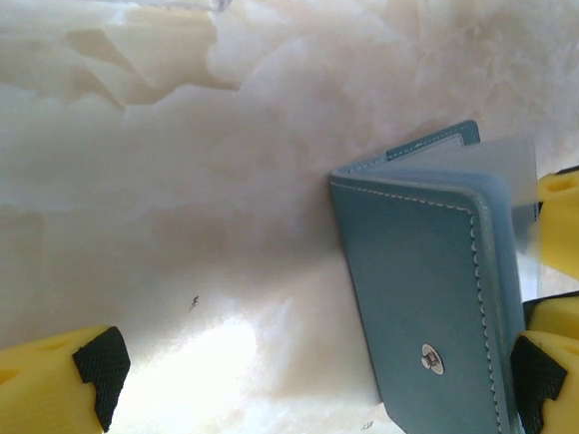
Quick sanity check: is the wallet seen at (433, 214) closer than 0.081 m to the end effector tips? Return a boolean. true
